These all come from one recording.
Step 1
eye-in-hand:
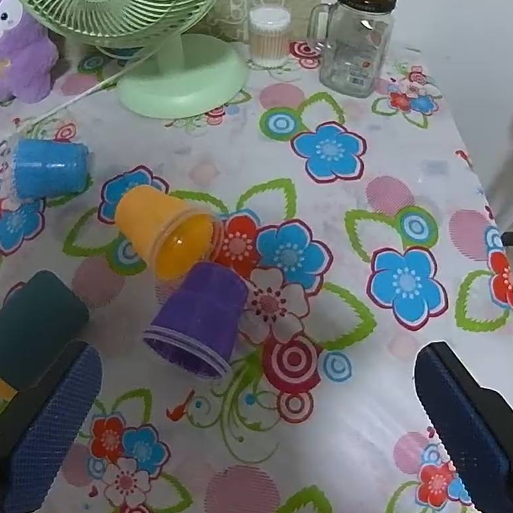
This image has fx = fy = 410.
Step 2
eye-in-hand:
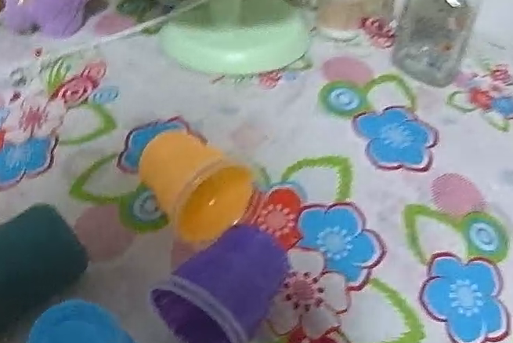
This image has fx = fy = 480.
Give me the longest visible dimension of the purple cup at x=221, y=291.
9.1 cm
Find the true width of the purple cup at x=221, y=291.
6.0 cm
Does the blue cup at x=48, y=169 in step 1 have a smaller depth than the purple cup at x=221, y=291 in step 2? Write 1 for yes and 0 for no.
0
